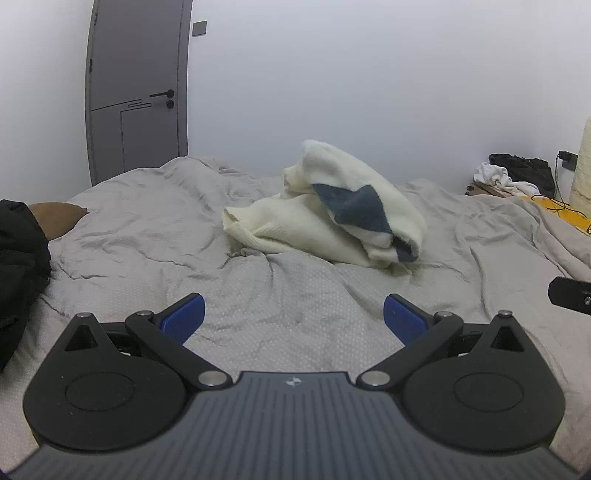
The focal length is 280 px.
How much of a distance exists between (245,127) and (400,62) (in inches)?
34.05

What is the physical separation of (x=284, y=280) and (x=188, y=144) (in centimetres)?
128.1

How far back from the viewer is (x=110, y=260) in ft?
1.553

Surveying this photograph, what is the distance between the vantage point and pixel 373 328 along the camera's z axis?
1.164 feet

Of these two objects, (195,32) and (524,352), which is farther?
(195,32)

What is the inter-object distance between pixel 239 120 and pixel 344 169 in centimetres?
105.9

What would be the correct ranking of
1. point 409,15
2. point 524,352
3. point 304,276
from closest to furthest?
1. point 524,352
2. point 304,276
3. point 409,15

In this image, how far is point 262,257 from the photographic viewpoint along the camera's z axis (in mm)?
509

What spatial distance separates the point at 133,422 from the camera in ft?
0.135

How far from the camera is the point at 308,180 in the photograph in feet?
1.660

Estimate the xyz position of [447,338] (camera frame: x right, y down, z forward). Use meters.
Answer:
(0.049, 0.033, 0.077)

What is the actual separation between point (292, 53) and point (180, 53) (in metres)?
0.627

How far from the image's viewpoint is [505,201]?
2.661ft

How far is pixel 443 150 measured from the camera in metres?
1.294

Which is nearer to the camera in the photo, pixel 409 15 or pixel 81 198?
pixel 81 198

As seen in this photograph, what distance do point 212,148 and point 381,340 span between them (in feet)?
4.477

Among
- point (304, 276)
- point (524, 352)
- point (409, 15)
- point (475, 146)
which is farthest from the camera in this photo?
point (475, 146)

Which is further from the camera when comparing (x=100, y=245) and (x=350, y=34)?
(x=350, y=34)

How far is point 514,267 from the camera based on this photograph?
506mm

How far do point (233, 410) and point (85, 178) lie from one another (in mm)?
2001

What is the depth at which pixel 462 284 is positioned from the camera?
18.07 inches

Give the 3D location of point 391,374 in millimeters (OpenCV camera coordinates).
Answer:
(24, 35, 63)

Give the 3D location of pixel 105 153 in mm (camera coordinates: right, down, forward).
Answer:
(-1242, -547, 1454)
